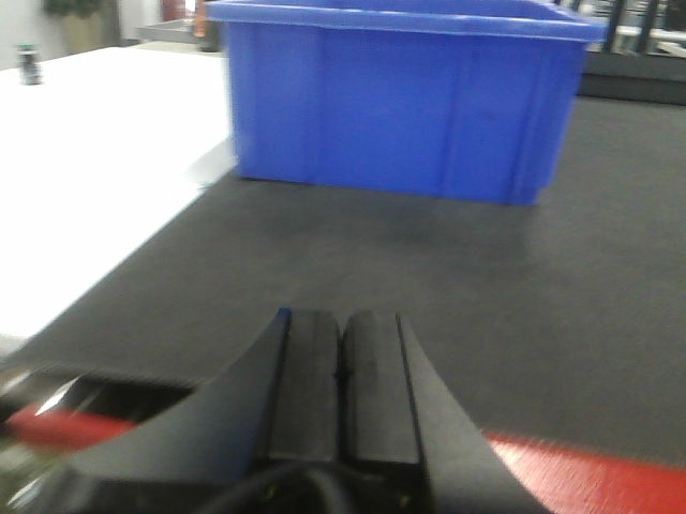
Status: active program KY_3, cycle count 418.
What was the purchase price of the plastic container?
The photo cannot show that.
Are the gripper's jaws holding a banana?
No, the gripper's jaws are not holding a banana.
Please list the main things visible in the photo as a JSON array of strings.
["blue plastic bin", "dark grey flat surface", "white surface", "grey gripper jaws", "red strip along the near edge"]
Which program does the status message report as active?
The status message reports that the active program is KY_3.
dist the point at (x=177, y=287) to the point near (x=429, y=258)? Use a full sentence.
The Euclidean distance from the point at (x=177, y=287) to the point near (x=429, y=258) measures 19.7 cm.
